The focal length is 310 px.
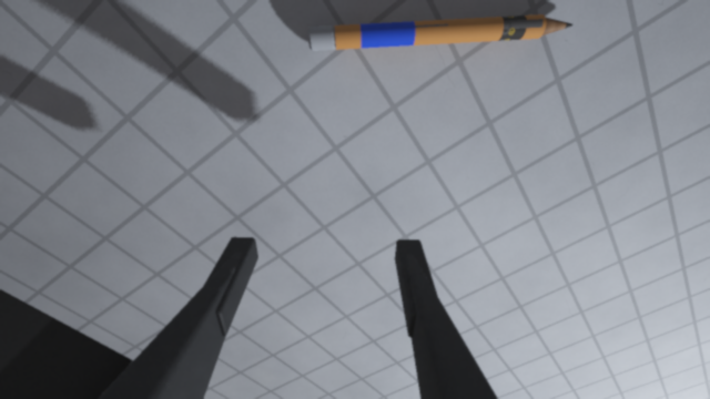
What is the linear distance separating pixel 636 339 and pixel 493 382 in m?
0.109

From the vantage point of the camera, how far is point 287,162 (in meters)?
0.146

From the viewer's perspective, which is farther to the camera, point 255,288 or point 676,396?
point 676,396

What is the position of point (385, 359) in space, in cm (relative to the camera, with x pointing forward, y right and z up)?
(22.5, 2.2, -11.8)

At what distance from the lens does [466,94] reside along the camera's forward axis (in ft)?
0.440

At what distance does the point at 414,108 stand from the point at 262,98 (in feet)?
0.218

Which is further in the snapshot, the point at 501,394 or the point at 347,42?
the point at 501,394

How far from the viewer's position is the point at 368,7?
0.382 feet

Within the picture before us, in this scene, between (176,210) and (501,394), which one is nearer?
(176,210)

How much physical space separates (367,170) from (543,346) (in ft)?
0.645

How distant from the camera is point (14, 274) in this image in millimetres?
171

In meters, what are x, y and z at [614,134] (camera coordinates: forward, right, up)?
(0.147, 0.124, 0.031)

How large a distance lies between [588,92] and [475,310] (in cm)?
14.1

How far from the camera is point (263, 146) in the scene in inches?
5.57

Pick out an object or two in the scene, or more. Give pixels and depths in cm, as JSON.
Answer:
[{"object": "pen", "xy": [432, 32], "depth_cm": 11.4}]

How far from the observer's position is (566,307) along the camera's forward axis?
8.11 inches

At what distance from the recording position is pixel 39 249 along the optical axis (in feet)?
0.538

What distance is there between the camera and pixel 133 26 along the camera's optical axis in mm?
116
